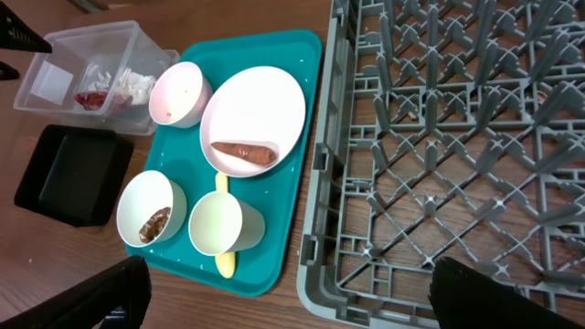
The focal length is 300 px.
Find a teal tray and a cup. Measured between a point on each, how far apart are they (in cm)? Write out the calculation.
Teal tray: pixel (287, 50), depth ≈ 49.7 cm
Cup: pixel (226, 223), depth ≈ 37.0 cm
Difference across the image ≈ 27.4 cm
Depth difference = 49.7 - 37.0 = 12.7 cm
Straight-line distance = sqrt(difference across the image^2 + depth difference^2) = sqrt(27.4^2 + 12.7^2) = 30.2 cm
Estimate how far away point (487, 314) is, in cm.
6.9
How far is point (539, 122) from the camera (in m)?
0.305
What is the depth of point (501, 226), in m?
0.305
